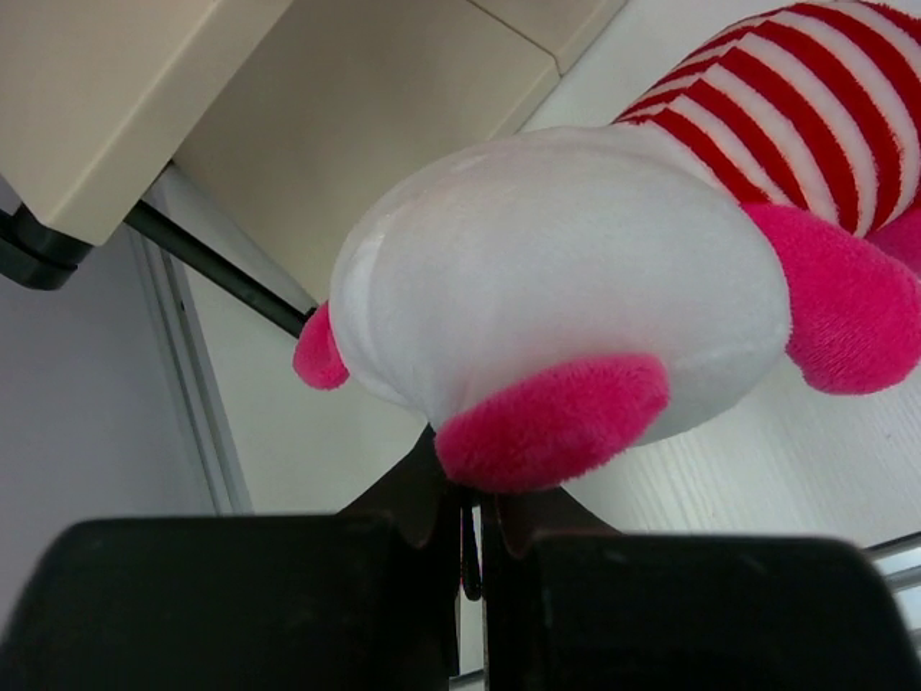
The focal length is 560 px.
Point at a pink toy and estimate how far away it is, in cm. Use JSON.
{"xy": [570, 294], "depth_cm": 9.2}
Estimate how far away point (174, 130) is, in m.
0.195
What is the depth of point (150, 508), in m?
0.427
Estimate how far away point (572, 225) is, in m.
0.094
